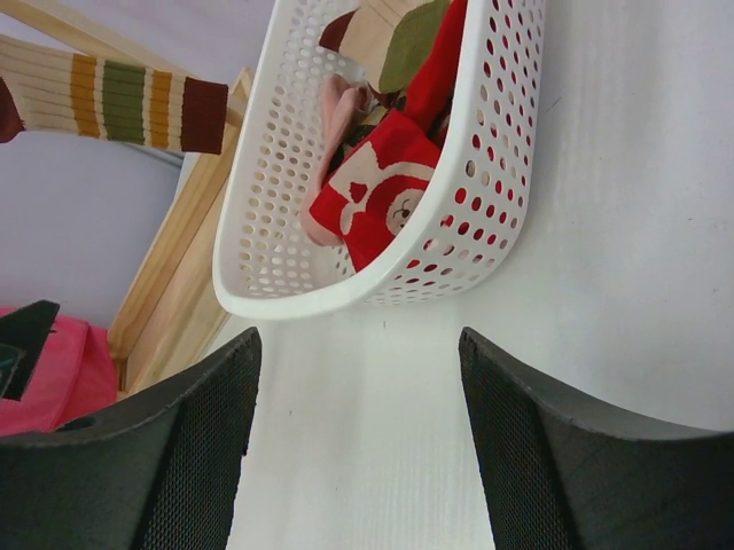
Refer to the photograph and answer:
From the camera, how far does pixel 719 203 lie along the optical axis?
0.170 meters

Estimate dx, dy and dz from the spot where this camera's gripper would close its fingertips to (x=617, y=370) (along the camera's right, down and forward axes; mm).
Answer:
(105, 18, 33)

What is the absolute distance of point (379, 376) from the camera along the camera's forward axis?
11.44 inches

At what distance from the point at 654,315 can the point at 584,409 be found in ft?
0.405

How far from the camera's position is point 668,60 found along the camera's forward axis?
20.0 cm

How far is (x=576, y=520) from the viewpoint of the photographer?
0.068 meters

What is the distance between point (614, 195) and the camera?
202 millimetres

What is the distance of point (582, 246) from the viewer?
0.682 ft

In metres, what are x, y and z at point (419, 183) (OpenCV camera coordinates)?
(0.031, -0.052, 0.254)

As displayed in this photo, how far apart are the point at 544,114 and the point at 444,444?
0.187m

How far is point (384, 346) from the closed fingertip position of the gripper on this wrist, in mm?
148

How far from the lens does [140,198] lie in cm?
90.6

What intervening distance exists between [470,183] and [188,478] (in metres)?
0.147

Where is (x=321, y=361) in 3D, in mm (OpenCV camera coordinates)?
(-33, 66, 344)

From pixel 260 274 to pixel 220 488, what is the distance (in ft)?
0.797

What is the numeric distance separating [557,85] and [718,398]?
0.172 meters

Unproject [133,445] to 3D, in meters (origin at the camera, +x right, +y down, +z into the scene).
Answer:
(-0.035, 0.025, 0.066)

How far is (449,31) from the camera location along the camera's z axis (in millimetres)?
225

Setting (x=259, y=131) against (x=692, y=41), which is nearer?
(x=692, y=41)

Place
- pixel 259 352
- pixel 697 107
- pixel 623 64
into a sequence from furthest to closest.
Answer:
pixel 623 64, pixel 697 107, pixel 259 352

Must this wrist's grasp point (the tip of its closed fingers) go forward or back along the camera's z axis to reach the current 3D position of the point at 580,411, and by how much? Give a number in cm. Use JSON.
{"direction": "back", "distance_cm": 7.0}

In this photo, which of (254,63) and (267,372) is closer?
(267,372)

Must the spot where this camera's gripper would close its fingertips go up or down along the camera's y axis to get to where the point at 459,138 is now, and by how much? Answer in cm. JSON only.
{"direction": "up", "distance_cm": 7.2}

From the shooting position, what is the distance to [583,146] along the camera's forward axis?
221 mm

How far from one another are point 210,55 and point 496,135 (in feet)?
2.105

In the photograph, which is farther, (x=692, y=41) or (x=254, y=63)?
(x=254, y=63)

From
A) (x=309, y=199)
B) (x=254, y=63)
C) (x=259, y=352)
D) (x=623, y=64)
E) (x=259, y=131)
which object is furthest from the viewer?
(x=254, y=63)
